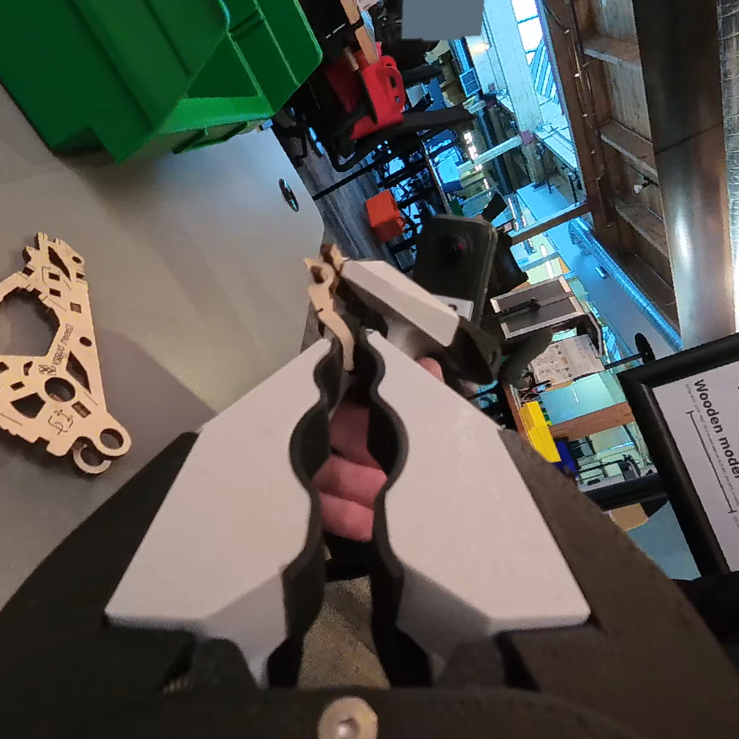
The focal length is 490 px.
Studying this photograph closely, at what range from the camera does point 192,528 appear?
0.07 m

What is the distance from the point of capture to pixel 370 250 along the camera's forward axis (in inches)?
175.61

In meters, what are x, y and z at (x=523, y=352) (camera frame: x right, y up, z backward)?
(0.726, 0.076, -2.378)

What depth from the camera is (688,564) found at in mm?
3081

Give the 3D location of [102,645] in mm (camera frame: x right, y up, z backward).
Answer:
(-33, -34, -58)

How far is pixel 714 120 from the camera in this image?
150.82 inches

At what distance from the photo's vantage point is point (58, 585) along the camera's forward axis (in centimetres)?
6.4

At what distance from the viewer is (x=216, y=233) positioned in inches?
13.04

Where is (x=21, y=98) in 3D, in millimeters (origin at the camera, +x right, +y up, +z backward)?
(-146, 114, -205)

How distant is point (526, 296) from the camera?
6.800 feet

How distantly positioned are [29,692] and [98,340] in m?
0.17

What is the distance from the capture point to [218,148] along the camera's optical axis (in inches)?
15.25

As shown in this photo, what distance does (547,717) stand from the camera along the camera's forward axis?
49mm
